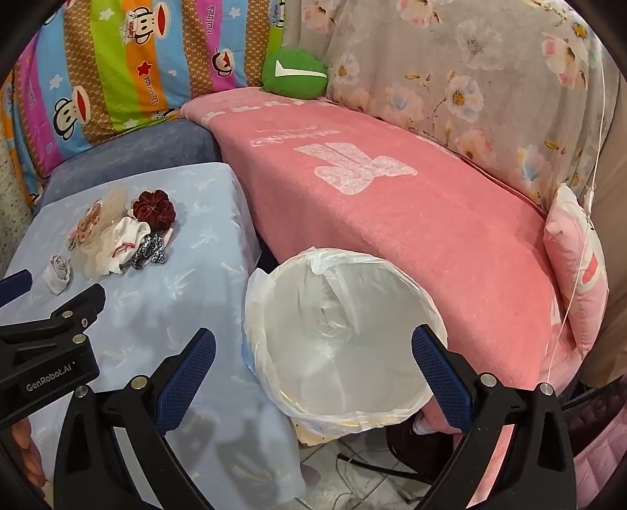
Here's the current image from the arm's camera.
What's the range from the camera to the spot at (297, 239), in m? 0.50
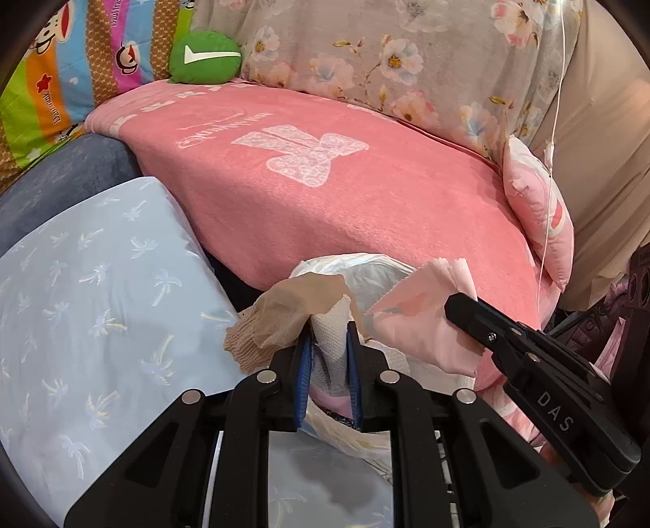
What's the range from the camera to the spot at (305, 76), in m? 0.80
